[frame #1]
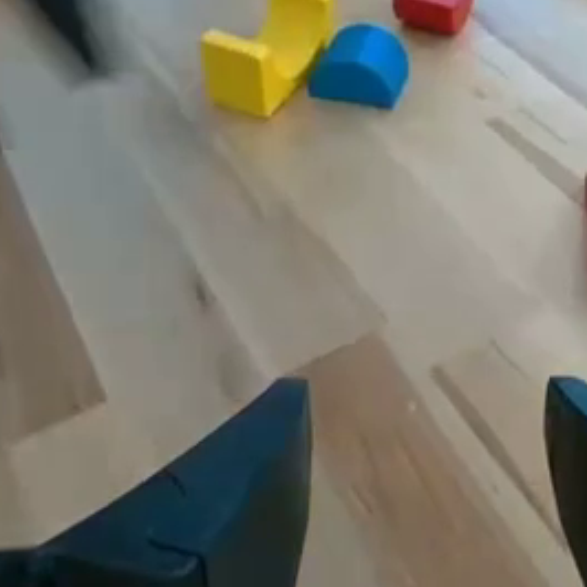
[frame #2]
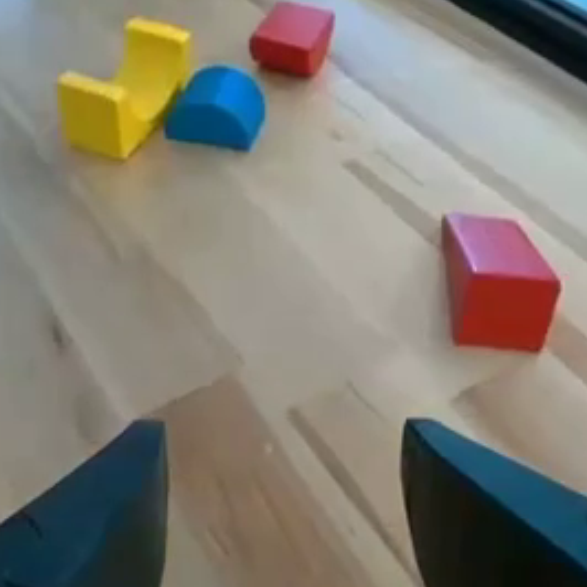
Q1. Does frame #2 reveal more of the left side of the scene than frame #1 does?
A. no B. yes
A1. A.

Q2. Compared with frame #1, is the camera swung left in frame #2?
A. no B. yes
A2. A.

